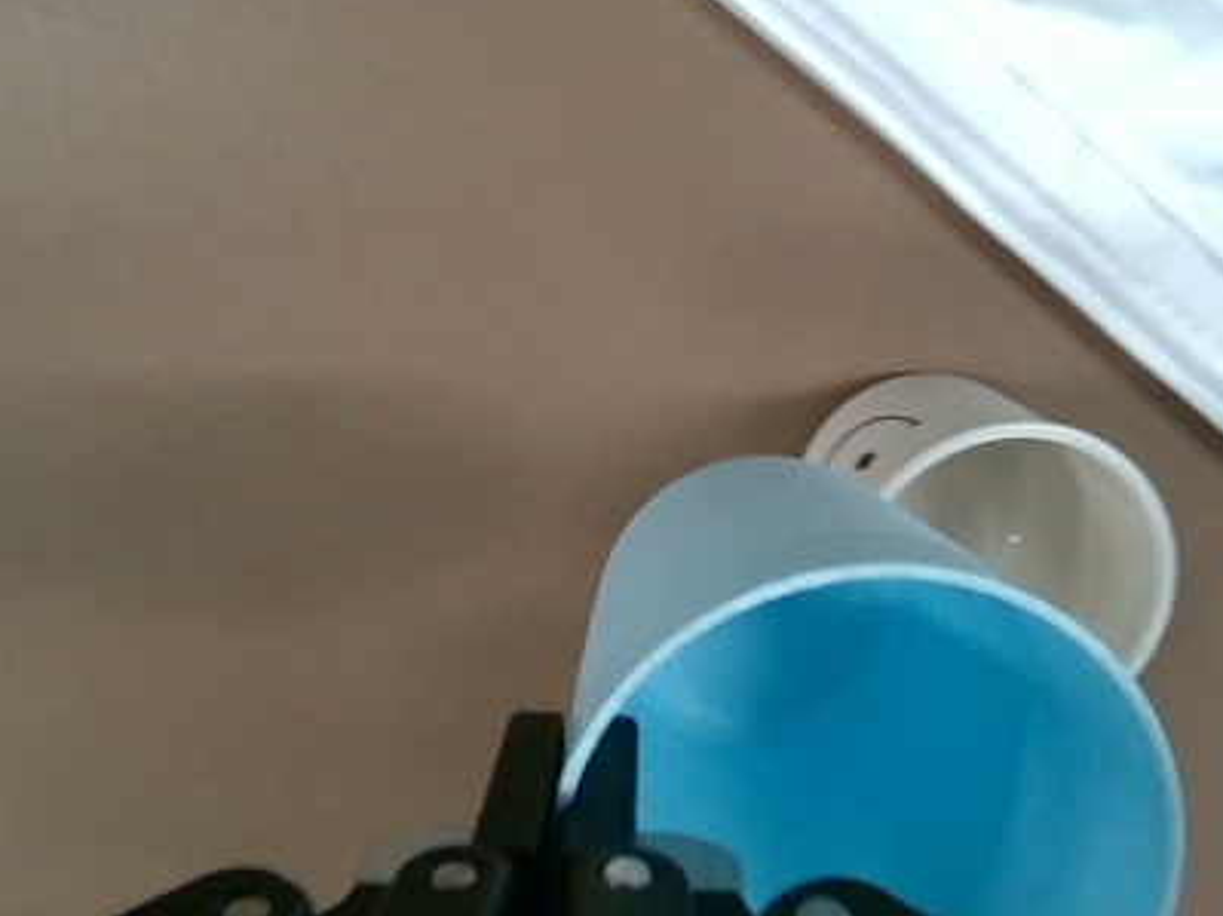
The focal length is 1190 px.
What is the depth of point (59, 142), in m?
0.348
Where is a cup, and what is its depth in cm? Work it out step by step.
Position in the image: (1034, 494)
Opposite edges: (866, 391), (1171, 591)
Apparent size = sqrt((1171 - 866)**2 + (591 - 391)**2) = 365 px
Real size ~ 10.3 cm
Depth = focal length * real size / apparent size = 1190 * 10.3 / 365 = 33.6 cm
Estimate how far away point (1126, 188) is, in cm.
37.9
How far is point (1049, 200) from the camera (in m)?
0.378
